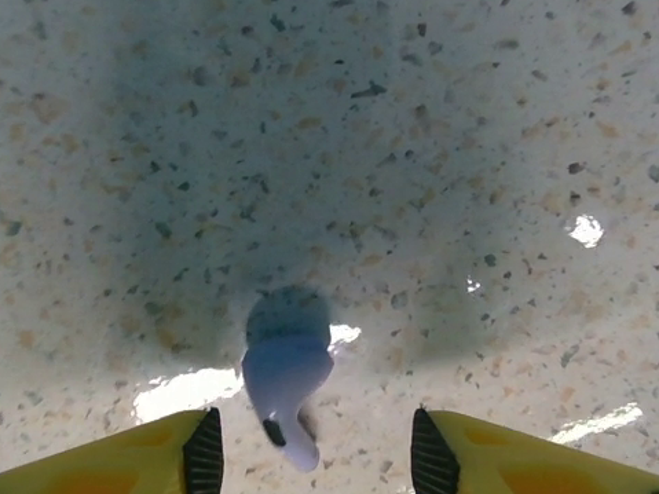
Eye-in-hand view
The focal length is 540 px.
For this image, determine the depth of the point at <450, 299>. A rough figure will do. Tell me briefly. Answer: Somewhere near 102 mm.
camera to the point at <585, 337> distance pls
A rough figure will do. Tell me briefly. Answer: Depth: 106 mm.
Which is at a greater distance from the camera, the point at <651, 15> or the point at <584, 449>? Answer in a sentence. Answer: The point at <584, 449> is farther.
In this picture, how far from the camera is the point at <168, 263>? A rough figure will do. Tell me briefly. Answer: 95 mm, roughly.
